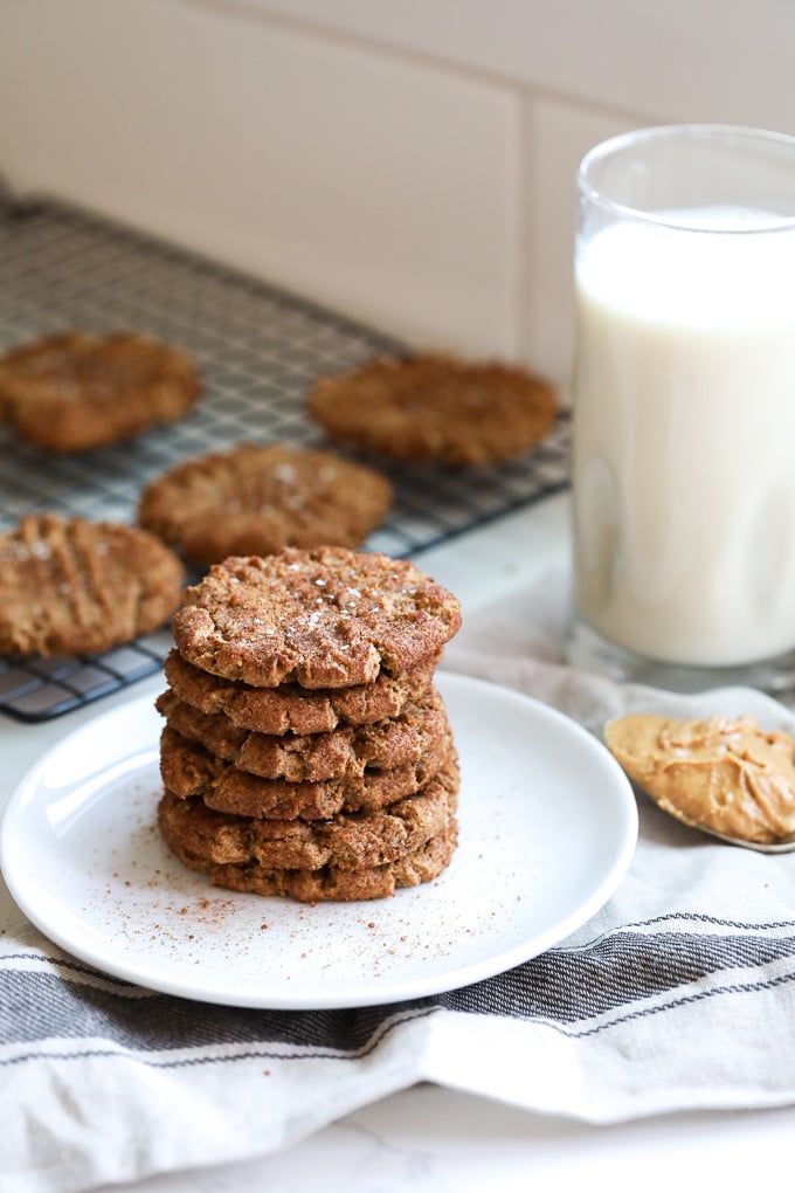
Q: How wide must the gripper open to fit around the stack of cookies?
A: About 2.8 inches across.
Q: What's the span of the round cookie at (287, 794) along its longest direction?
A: I'd say 2.9 inches.
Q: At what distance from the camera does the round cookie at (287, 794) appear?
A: That's 23.2 inches.
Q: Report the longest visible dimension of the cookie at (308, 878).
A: I'd say 2.7 inches.
